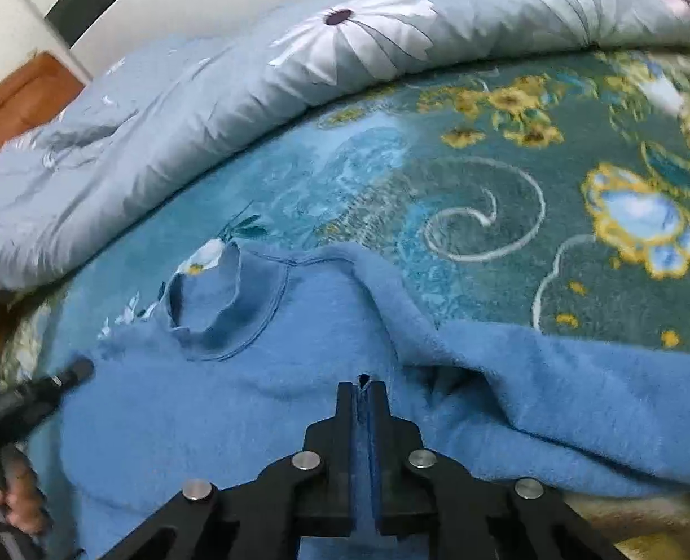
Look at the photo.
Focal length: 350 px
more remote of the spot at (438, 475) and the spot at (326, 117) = spot at (326, 117)
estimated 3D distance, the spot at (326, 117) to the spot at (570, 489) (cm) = 35.7
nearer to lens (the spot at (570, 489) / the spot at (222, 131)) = spot at (570, 489)
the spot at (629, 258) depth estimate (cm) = 13.3
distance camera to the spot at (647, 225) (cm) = 13.5
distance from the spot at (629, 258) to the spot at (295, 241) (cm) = 21.2
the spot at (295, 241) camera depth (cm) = 24.3
